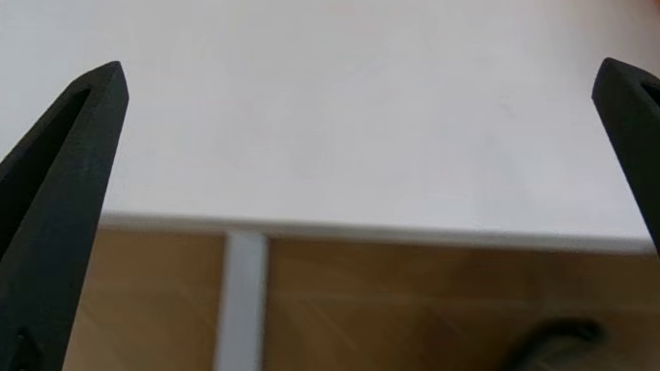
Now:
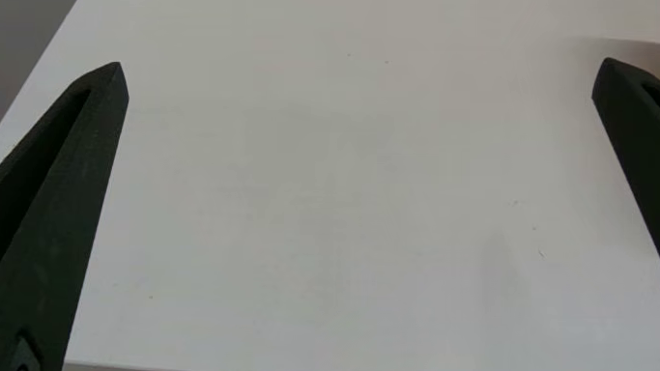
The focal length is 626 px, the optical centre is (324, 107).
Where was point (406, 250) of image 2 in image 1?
[383, 105]
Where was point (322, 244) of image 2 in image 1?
[306, 102]
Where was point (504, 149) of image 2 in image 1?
[478, 9]
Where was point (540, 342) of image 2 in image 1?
[500, 181]
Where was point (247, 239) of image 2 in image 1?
[238, 98]
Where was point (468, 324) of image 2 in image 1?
[437, 167]
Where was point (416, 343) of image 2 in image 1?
[391, 185]
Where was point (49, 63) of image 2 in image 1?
out of view
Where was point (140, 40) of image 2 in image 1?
out of view
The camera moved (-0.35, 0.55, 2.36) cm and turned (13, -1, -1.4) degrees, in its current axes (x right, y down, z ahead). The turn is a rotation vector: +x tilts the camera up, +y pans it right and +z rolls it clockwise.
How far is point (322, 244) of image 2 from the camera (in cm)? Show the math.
In image 1: (306, 102)
Lens distortion: small
Without the rotation = (306, 102) rotated by (-13, 1, 1.4) degrees = (315, 246)
Parallax in x = 315 - 322 = -7 px, too small to triangulate
Estimated depth ~ 33.3 cm
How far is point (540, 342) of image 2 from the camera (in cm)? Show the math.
In image 1: (500, 181)
Lens distortion: small
Without the rotation = (500, 181) rotated by (-13, 1, 1.4) degrees = (518, 337)
Parallax in x = 518 - 540 = -22 px
Pixels from centre = 518 - 324 = 194 px
Depth = (focal length * move right - pixels from centre * move ahead) / parallax = (626 * (-0.35) - 194 * 2.36) / (-22) = (-219.1 - 457.84) / (-22) = -676.94 / (-22) = 30.8 cm
